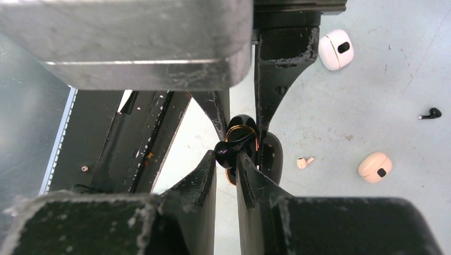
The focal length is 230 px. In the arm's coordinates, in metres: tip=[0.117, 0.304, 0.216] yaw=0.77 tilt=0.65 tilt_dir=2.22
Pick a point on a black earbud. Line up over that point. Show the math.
Black earbud: pixel (436, 113)
Spot straight below the gripper: (226, 155)
Offset right in the picture ≈ 0.367 m
Offset up in the picture ≈ -0.018 m (as if seen from straight overhead; perspective puts the point's pixel above the landing spot)
Picture right, in the arm's axes = (cos(yaw), sin(yaw)) = (cos(0.77), sin(0.77)) = (0.718, 0.696)
Picture up, in the arm's axes = (-sin(yaw), cos(yaw)) = (-0.696, 0.718)
Move = offset right × picture right + offset up × picture up = 0.367 × (0.718, 0.696) + (-0.018) × (-0.696, 0.718) = (0.276, 0.243) m
Goal = tip + move = (0.117, 0.304) + (0.276, 0.243) = (0.393, 0.547) m
Length of the move = √(0.276² + 0.243²) = 0.368 m
Lined up already (within 0.02 m)? 0.368 ≥ 0.02, so no
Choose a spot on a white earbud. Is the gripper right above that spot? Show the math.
White earbud: pixel (302, 162)
Spot straight below the gripper: (226, 155)
Offset right in the picture ≈ 0.141 m
Offset up in the picture ≈ -0.094 m
Picture right, in the arm's axes = (cos(yaw), sin(yaw)) = (cos(0.77), sin(0.77)) = (0.718, 0.696)
Picture up, in the arm's axes = (-sin(yaw), cos(yaw)) = (-0.696, 0.718)
Move = offset right × picture right + offset up × picture up = 0.141 × (0.718, 0.696) + (-0.094) × (-0.696, 0.718) = (0.167, 0.031) m
Goal = tip + move = (0.117, 0.304) + (0.167, 0.031) = (0.284, 0.335) m
Length of the move = √(0.167² + 0.031²) = 0.170 m
Lined up (within 0.02 m)? 0.170 ≥ 0.02, so no
